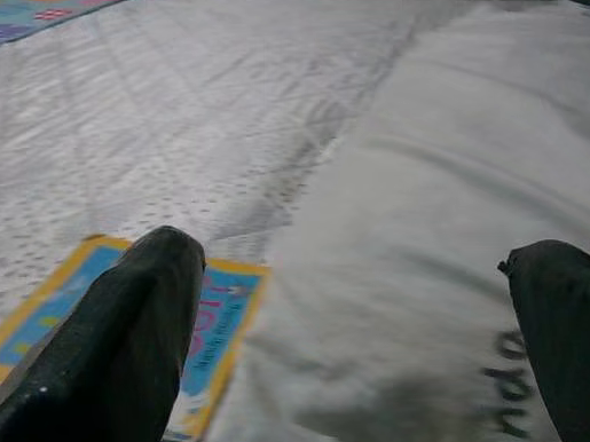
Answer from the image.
**Question:** I need to know: is pixel (414, 267) nearer the camera than pixel (245, 155) is? Return a boolean.
**Answer:** True

**Question:** Please report the distance between the lens and pixel (40, 147). Measure in inches. Round it.
**Answer:** 26 inches.

**Question:** Depth to pixel (206, 117), please. Measure in inches. Round it.
**Answer:** 28 inches.

**Question:** For pixel (443, 110) and pixel (406, 340), which is farther from the camera?
**Answer:** Pixel (443, 110).

**Question:** Tell me how far it is between pixel (443, 110) and pixel (504, 155). Measure in inches. Round it.
**Answer:** 3 inches.

**Question:** Give me the range from the camera to pixel (504, 155). Measure in inches. Round it.
**Answer:** 10 inches.

